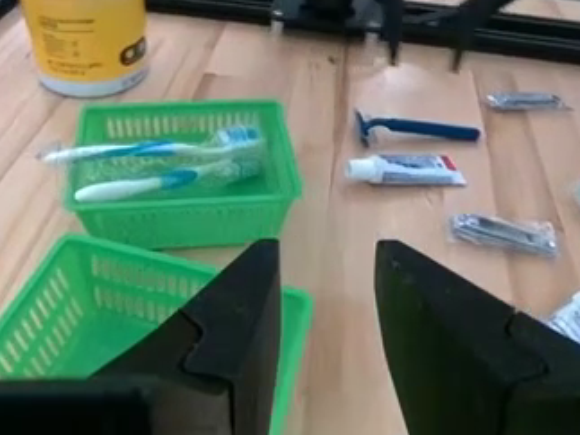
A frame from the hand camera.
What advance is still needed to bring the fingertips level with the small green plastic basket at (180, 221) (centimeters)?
around 25.7cm

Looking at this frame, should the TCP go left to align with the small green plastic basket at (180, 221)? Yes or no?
yes

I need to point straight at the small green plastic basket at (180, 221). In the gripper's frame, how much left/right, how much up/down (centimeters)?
left: 7.6cm, down: 11.1cm

